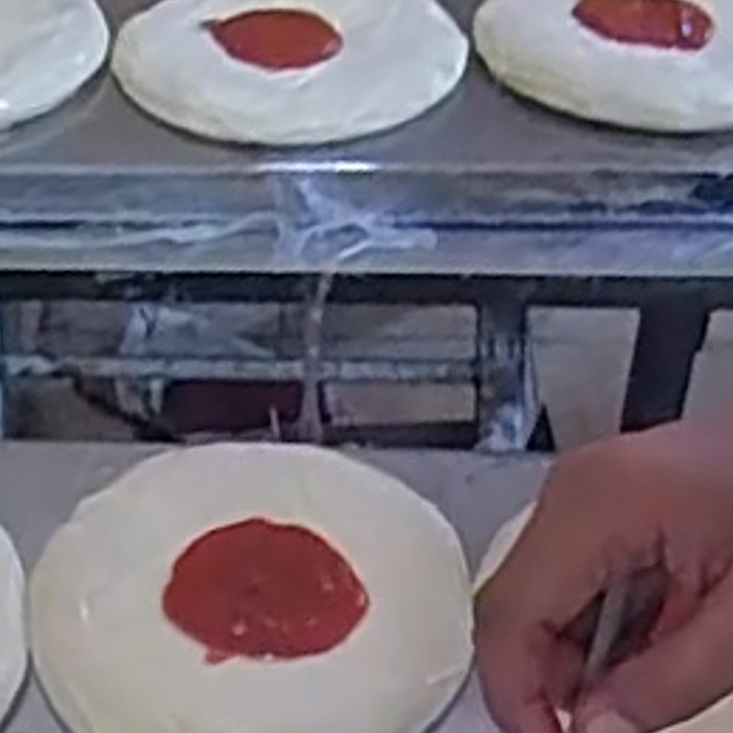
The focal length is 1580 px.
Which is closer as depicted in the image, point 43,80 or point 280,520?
point 280,520

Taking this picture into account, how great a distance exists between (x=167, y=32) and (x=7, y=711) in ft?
1.42

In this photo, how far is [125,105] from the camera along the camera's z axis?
0.89 metres

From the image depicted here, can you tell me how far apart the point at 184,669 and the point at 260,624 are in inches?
1.56

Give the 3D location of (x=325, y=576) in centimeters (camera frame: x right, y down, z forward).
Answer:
(-1.9, 9.6, 72.4)

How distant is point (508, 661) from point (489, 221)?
19.94 inches

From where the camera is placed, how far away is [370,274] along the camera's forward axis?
0.85m

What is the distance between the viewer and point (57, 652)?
70.2 centimetres

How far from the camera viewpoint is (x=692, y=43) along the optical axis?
936 mm

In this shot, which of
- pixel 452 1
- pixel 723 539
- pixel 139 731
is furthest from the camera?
pixel 452 1

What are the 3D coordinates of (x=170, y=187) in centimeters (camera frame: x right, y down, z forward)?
(-10.6, -9.7, 85.1)

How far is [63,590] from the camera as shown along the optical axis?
2.383ft

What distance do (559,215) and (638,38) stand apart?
14.2 centimetres

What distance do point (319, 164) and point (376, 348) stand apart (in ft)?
0.54

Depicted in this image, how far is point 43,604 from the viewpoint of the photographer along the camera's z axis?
72.0 cm

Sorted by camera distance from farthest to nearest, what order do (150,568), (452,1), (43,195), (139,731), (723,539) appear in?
(452,1) → (43,195) → (150,568) → (139,731) → (723,539)

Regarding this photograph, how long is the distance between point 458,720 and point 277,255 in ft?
0.94

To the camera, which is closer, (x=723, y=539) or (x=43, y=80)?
(x=723, y=539)

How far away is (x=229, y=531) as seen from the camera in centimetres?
74.3

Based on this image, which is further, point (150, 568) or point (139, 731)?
point (150, 568)

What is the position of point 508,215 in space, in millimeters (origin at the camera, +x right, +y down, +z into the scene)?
(78, -83, 869)

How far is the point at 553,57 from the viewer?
0.93m

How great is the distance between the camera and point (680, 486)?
0.40 metres
